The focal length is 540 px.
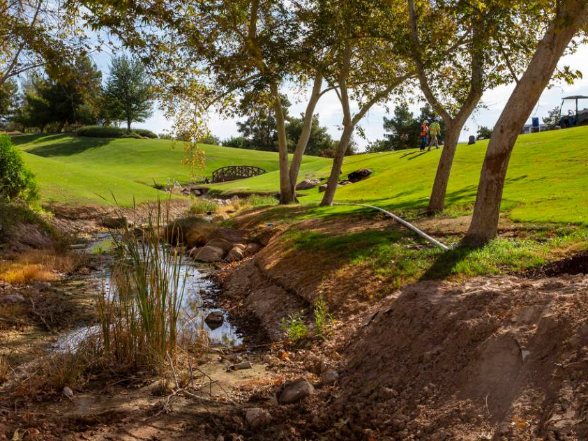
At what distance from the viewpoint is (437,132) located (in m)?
37.6

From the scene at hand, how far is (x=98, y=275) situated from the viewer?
1351cm

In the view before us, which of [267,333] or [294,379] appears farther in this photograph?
[267,333]

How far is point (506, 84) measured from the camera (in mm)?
12685

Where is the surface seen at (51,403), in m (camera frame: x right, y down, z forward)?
(-2.49, 1.88, 5.52)

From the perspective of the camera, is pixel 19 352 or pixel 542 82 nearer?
pixel 19 352

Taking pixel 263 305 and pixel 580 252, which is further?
pixel 263 305

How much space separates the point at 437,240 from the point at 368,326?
14.6 feet

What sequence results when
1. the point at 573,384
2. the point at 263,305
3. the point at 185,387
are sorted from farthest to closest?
the point at 263,305, the point at 185,387, the point at 573,384

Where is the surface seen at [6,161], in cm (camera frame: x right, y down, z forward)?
(-1058, -217, 1977)

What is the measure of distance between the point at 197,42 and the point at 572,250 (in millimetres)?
9289

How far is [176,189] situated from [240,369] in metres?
33.4

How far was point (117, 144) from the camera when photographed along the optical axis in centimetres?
6888

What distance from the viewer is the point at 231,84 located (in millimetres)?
16870

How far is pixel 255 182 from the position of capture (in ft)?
140

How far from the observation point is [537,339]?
517cm

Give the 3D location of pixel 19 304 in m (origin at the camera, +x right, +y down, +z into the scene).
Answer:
(-4.91, 1.51, 9.62)

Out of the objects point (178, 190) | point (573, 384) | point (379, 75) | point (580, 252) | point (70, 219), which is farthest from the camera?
point (178, 190)

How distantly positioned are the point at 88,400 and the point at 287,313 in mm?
4333

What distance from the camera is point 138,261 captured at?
20.7 ft

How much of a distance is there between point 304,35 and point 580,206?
10030 millimetres

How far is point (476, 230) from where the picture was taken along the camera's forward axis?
9954 millimetres

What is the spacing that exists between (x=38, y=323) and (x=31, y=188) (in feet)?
48.0
